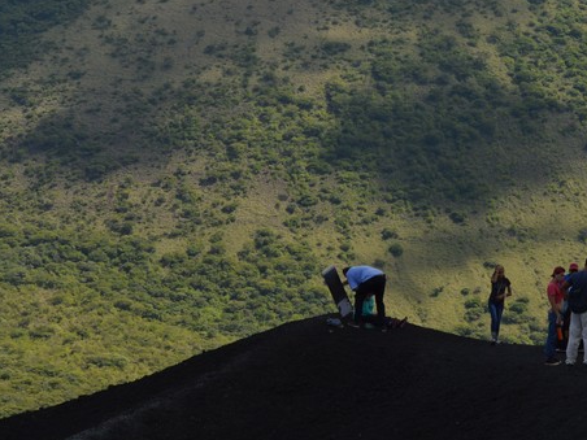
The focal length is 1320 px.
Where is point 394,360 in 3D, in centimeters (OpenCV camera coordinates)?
(192, 268, 2546)

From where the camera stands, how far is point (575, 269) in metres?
24.2

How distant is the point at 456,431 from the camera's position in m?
20.7

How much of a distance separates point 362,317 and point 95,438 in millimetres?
7279

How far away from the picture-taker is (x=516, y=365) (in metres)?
24.4

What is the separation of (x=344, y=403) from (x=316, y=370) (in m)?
1.53

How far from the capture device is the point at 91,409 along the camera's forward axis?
26.0 meters

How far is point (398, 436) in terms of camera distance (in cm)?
2112

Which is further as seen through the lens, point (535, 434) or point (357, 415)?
point (357, 415)

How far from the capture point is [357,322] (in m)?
27.8

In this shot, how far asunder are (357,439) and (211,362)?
19.5ft

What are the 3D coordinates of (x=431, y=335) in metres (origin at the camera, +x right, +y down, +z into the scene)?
(2.92, 2.44, 28.12)

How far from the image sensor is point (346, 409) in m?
23.4

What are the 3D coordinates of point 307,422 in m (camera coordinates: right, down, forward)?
(0.23, 3.51, 23.06)

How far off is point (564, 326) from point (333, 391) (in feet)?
15.0

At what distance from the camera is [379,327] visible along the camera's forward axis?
27515mm

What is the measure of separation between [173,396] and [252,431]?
2140mm

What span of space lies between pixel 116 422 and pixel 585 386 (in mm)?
8008

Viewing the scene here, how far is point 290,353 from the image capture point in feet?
84.6
